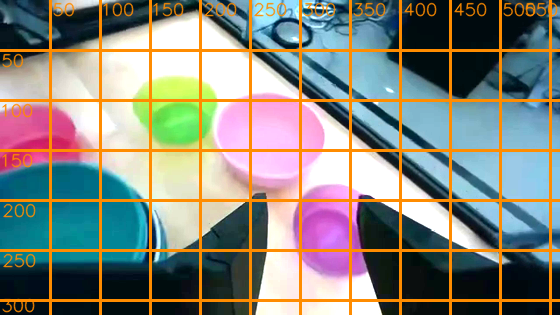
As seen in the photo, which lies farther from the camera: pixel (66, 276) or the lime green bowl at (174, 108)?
The lime green bowl at (174, 108).

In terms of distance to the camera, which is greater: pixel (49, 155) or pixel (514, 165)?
Pixel (514, 165).

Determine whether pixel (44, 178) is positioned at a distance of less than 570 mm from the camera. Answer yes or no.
Yes.

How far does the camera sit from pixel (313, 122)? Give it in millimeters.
415 mm.

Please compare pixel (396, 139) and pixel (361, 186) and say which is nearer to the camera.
Pixel (361, 186).

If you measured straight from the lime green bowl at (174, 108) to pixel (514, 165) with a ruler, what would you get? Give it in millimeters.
1839 mm.

